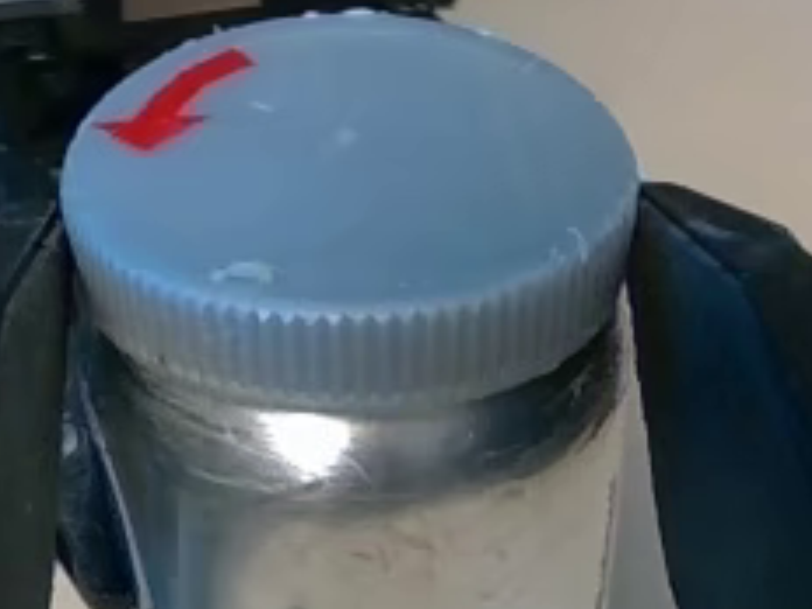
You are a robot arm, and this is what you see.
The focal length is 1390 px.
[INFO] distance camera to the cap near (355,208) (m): 0.117
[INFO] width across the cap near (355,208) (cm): 4.8
